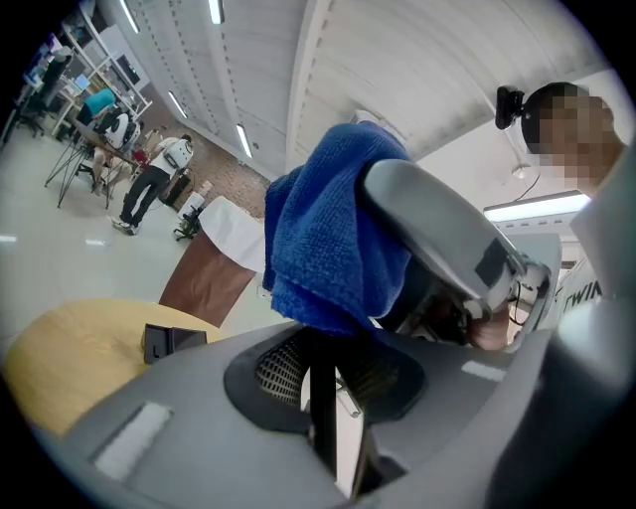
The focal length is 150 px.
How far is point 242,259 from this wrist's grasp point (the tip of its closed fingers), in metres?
0.741

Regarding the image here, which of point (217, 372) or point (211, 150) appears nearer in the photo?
point (217, 372)

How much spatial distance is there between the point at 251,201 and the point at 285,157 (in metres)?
1.549

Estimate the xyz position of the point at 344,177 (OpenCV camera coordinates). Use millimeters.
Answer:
(12, -34, 67)

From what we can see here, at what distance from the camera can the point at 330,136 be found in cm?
7.1

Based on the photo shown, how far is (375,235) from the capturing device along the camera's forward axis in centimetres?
7.5

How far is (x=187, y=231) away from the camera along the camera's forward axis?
2397 mm

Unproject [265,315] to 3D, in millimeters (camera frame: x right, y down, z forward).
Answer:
(-886, 1080, 2250)

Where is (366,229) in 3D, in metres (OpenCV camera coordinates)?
(0.023, -0.010, 0.074)

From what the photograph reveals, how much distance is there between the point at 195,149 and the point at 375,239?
6.049m

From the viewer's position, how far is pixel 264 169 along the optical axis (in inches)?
165.67

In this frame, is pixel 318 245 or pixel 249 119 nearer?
pixel 318 245

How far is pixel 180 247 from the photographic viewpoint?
2070 millimetres

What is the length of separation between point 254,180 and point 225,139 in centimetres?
216.7

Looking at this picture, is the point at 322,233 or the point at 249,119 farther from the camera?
the point at 249,119

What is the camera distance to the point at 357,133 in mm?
69

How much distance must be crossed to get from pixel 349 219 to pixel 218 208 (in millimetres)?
803

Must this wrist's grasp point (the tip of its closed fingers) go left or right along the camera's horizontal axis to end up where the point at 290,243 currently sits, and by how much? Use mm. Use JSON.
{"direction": "left", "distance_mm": 21}

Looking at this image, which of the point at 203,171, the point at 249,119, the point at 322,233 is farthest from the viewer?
the point at 203,171

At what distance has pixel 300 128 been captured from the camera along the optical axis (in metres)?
2.269

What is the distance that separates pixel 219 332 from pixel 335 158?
1.834ft

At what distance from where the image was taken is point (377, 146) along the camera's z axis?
0.070 meters

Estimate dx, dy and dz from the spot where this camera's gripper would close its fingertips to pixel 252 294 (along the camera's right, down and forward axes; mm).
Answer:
(-1247, 782, 2456)

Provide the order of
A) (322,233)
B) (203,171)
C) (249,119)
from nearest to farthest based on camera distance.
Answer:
1. (322,233)
2. (249,119)
3. (203,171)

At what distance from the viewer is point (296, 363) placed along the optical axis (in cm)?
6.9

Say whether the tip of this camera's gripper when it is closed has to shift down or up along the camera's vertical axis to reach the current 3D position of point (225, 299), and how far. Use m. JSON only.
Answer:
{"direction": "down", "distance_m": 0.236}

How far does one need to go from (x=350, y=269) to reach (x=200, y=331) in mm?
331
